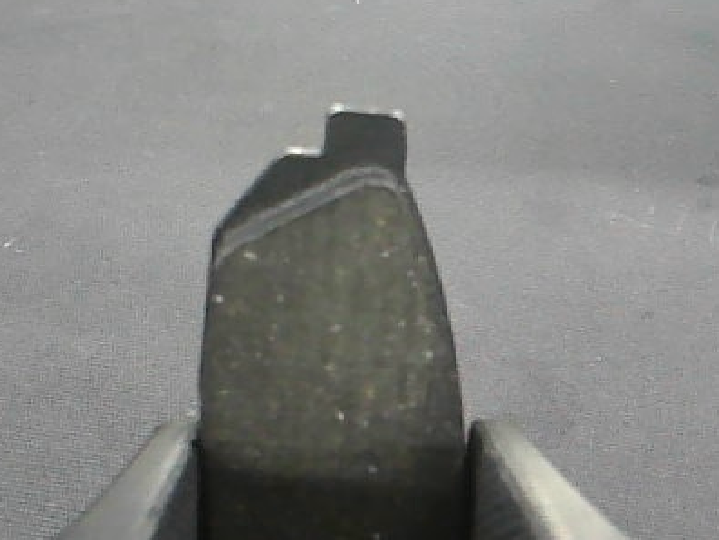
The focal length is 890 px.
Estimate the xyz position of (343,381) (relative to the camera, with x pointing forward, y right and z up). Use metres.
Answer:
(0.119, -0.002, -0.015)

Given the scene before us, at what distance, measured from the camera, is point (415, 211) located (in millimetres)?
125

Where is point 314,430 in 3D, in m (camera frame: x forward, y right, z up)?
(0.117, -0.006, -0.021)

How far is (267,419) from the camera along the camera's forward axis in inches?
4.60

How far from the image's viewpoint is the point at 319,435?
117mm

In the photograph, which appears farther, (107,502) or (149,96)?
(149,96)

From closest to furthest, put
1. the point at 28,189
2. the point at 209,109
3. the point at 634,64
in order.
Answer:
1. the point at 28,189
2. the point at 209,109
3. the point at 634,64

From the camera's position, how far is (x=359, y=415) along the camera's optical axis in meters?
0.118

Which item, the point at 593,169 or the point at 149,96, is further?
the point at 149,96

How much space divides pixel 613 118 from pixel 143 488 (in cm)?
60.5

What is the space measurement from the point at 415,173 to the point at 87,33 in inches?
12.93

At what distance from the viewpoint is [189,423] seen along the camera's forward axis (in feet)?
0.443

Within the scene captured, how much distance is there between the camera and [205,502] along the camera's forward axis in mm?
108

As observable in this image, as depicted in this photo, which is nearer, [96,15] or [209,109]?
[209,109]

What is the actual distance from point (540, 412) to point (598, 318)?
0.079 metres

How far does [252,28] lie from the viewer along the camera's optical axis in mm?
751

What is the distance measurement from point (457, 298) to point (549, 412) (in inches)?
3.49

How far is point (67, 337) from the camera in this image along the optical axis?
0.466 metres

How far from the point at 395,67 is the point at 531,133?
132 millimetres

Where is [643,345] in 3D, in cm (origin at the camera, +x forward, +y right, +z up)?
(47.1, 14.8, -3.9)

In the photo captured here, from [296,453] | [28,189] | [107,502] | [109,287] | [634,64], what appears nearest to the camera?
[107,502]

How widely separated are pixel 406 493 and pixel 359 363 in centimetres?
1.8

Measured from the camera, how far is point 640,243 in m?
0.538
